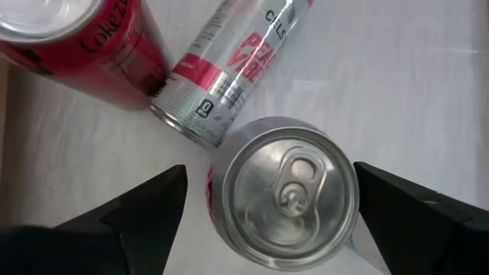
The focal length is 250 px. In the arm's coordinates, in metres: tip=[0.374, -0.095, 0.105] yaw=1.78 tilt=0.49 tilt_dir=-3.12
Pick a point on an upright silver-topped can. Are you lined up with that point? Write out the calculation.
Upright silver-topped can: pixel (283, 193)
Where the gripper would land: (267, 178)
Error right in the picture ~ 0.002 m
Error up in the picture ~ -0.004 m
Picture right, in the arm's axes = (cos(yaw), sin(yaw)) = (cos(1.78), sin(1.78)) = (-0.208, 0.978)
Picture up, in the arm's axes = (-sin(yaw), cos(yaw)) = (-0.978, -0.208)
Move = error right * picture right + error up * picture up = 0.002 * (-0.208, 0.978) + (-0.004) * (-0.978, -0.208) = (0.003, 0.003) m
New position = tip + move = (0.374, -0.095) + (0.003, 0.003) = (0.377, -0.092) m
Length of the move = sqrt(0.003**2 + 0.003**2) = 0.004 m
Lined up (within 0.02 m)? 0.004 < 0.02, so yes
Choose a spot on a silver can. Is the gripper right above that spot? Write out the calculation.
Silver can: pixel (228, 69)
Where the gripper would land: (267, 178)
Error right in the picture ~ -0.015 m
Error up in the picture ~ 0.069 m
Picture right, in the arm's axes = (cos(yaw), sin(yaw)) = (cos(1.78), sin(1.78)) = (-0.208, 0.978)
Picture up, in the arm's axes = (-sin(yaw), cos(yaw)) = (-0.978, -0.208)
Move = error right * picture right + error up * picture up = -0.015 * (-0.208, 0.978) + 0.069 * (-0.978, -0.208) = (-0.064, -0.029) m
New position = tip + move = (0.374, -0.095) + (-0.064, -0.029) = (0.310, -0.124) m
Length of the move = sqrt((-0.064)**2 + (-0.029)**2) = 0.070 m
Lined up (within 0.02 m)? 0.070 >= 0.02, so no
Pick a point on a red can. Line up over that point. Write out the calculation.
Red can: pixel (84, 46)
Where the gripper would land: (267, 178)
Error right in the picture ~ -0.074 m
Error up in the picture ~ 0.052 m
Picture right, in the arm's axes = (cos(yaw), sin(yaw)) = (cos(1.78), sin(1.78)) = (-0.208, 0.978)
Picture up, in the arm's axes = (-sin(yaw), cos(yaw)) = (-0.978, -0.208)
Move = error right * picture right + error up * picture up = -0.074 * (-0.208, 0.978) + 0.052 * (-0.978, -0.208) = (-0.035, -0.083) m
New position = tip + move = (0.374, -0.095) + (-0.035, -0.083) = (0.339, -0.178) m
Length of the move = sqrt((-0.035)**2 + (-0.083)**2) = 0.090 m
Lined up already (within 0.02 m)? 0.090 >= 0.02, so no
